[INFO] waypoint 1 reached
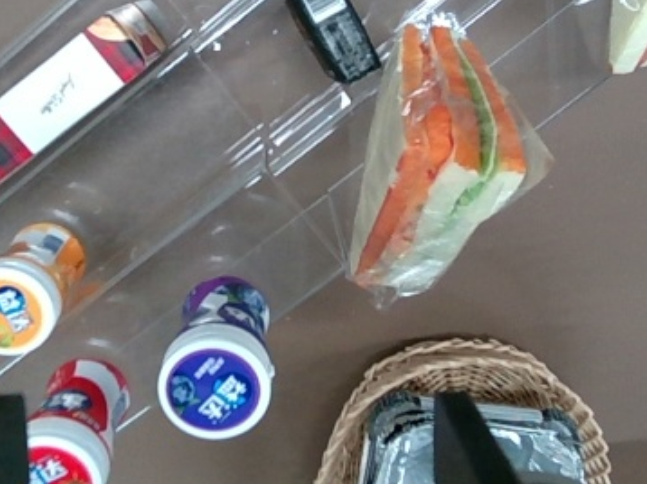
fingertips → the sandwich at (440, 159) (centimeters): 16.6
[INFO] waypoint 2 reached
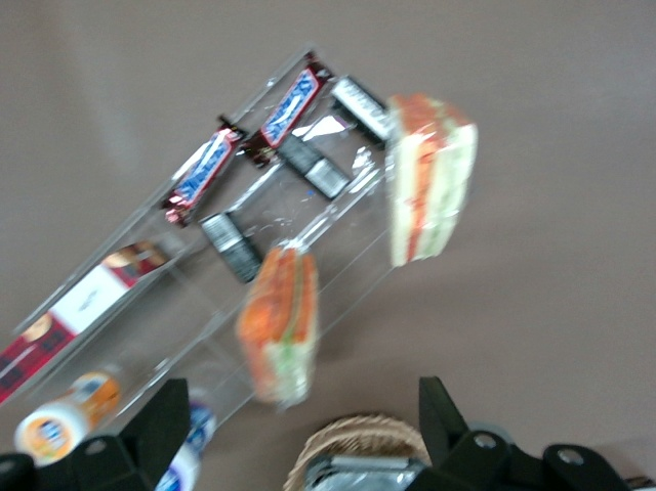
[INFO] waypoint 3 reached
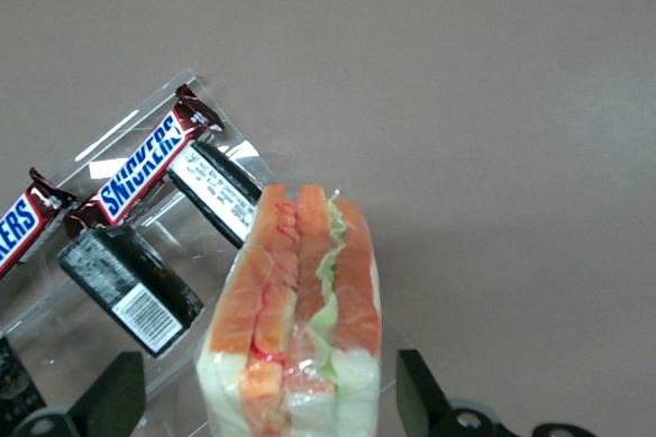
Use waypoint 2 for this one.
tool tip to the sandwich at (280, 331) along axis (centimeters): 12.2
